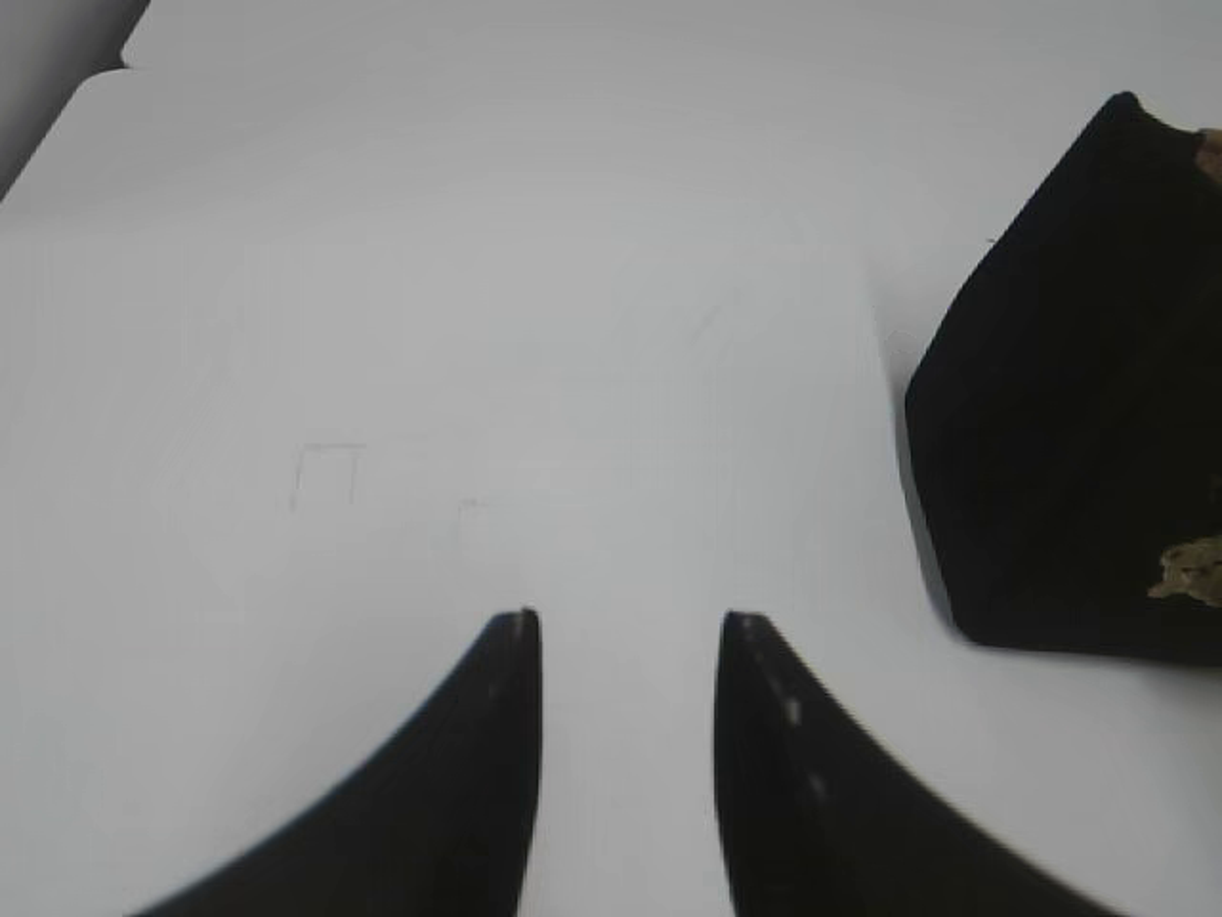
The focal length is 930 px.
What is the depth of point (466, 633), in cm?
33.9
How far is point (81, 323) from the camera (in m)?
0.423
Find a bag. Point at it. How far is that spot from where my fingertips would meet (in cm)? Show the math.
Where the fingertips would meet: at (633, 685), depth ≈ 12.0 cm
Bag: at (1070, 440), depth ≈ 31.5 cm
Forward = object depth - fingertip depth = 31.5 - 12.0 = 19.5 cm
Right of the fingertips ≈ 14.9 cm
Down from the fingertips ≈ -3.0 cm
Distance = √(forward² + right² + down²) = √(19.5² + 14.9² + (-3.0)²) = 24.7 cm
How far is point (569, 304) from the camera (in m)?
0.453
